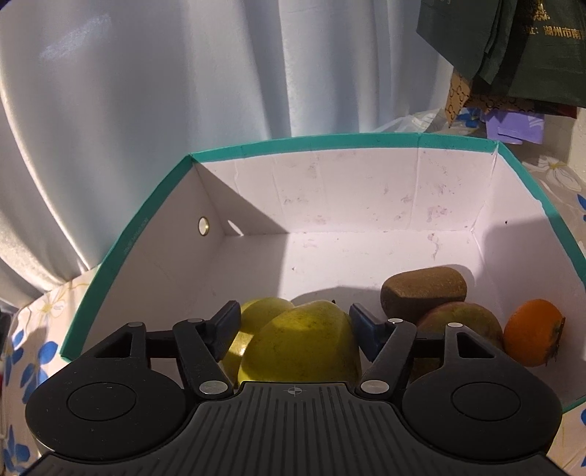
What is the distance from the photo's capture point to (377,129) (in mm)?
413

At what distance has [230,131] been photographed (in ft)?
1.082

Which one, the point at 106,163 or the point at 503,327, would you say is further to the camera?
the point at 106,163

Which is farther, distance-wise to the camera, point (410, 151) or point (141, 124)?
point (141, 124)

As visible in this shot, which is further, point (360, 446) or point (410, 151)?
point (410, 151)

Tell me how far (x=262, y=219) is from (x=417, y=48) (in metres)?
0.380

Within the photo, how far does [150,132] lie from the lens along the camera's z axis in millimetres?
275

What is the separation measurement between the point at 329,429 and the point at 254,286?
208mm

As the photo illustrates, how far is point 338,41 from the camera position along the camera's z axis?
0.941ft

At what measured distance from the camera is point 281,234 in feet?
0.962

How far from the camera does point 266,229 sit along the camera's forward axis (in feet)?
0.962

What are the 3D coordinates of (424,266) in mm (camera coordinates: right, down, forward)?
(122, 23, 234)

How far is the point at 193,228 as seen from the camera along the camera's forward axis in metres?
0.251

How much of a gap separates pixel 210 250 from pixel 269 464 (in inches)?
10.19

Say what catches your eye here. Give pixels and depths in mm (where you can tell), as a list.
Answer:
- yellow-green pear [304,348]: 103 mm
- teal box [139,227]: 180 mm
- orange persimmon [533,331]
- kiwi [423,289]: 175 mm
- reddish apple [465,322]

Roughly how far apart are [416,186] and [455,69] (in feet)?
0.582

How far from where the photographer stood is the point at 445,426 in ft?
0.143

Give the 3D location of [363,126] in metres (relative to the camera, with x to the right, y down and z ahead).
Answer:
(0.114, -0.186, 0.405)
